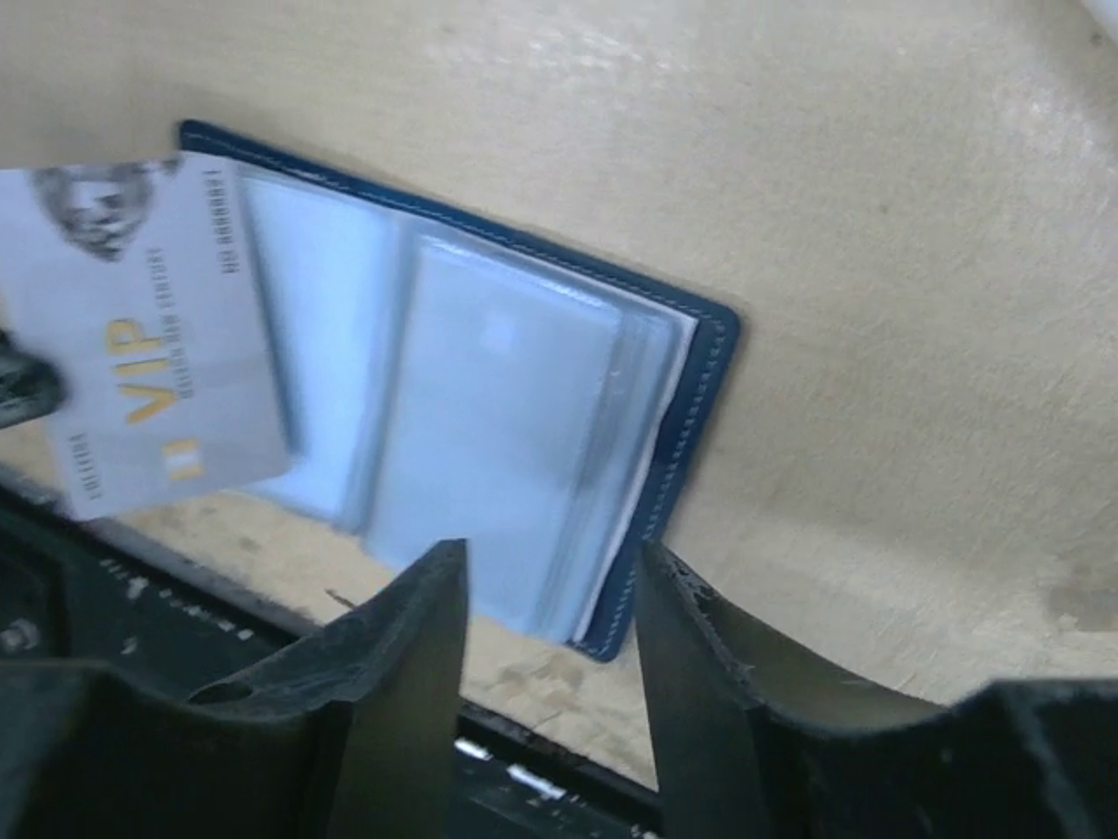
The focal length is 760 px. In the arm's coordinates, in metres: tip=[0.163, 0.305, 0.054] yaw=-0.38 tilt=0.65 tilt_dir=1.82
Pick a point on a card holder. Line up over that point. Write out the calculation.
Card holder: at (502, 371)
Where the gripper would land: (621, 492)
Error right in the picture ≈ -0.030 m
Error up in the picture ≈ 0.028 m
Picture right, in the arm's axes = (cos(yaw), sin(yaw)) = (cos(-0.38), sin(-0.38)) = (0.929, -0.371)
Picture up, in the arm's axes = (-sin(yaw), cos(yaw)) = (0.371, 0.929)
Move = error right × picture right + error up × picture up = -0.030 × (0.929, -0.371) + 0.028 × (0.371, 0.929) = (-0.017, 0.037) m
Target = tip + move = (0.163, 0.305) + (-0.017, 0.037) = (0.146, 0.342) m
Distance to move = √((-0.017)² + 0.037²) = 0.041 m
Already lined up (within 0.02 m)? 0.041 ≥ 0.02, so no
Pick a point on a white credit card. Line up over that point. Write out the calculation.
White credit card: at (112, 236)
Where the gripper would land: (621, 492)
Error right in the picture ≈ -0.110 m
Error up in the picture ≈ 0.060 m
Picture right, in the arm's axes = (cos(yaw), sin(yaw)) = (cos(-0.38), sin(-0.38)) = (0.929, -0.371)
Picture up, in the arm's axes = (-sin(yaw), cos(yaw)) = (0.371, 0.929)
Move = error right × picture right + error up × picture up = -0.110 × (0.929, -0.371) + 0.060 × (0.371, 0.929) = (-0.080, 0.097) m
Target = tip + move = (0.163, 0.305) + (-0.080, 0.097) = (0.083, 0.402) m
Distance to move = √((-0.080)² + 0.097²) = 0.126 m
Already lined up (within 0.02 m)? 0.126 ≥ 0.02, so no
